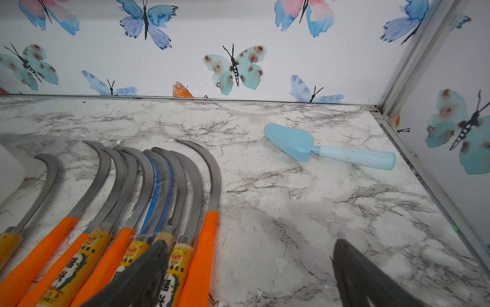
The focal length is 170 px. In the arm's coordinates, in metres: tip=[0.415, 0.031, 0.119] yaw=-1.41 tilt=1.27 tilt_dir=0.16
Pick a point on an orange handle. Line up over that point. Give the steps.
Orange handle: pixel (194, 294)
Spot straight below the gripper: (248, 292)
Offset right in the image ≈ -0.048 m
Offset up in the image ≈ -0.005 m
Image right, in the arm's axes = (cos(yaw), sin(yaw)) = (cos(-1.41), sin(-1.41)) = (0.160, -0.987)
Image up, in the arm's axes = (-sin(yaw), cos(yaw)) = (0.987, 0.160)
Move = offset right × image right + offset up × image up = -0.048 × (0.160, -0.987) + (-0.005) × (0.987, 0.160) = (-0.013, 0.047) m
Goal = tip + move = (0.415, 0.031) + (-0.013, 0.047) = (0.402, 0.078) m
Distance to move = √((-0.013)² + 0.047²) = 0.049 m
Already lined up (within 0.02 m)? 0.049 ≥ 0.02, so no
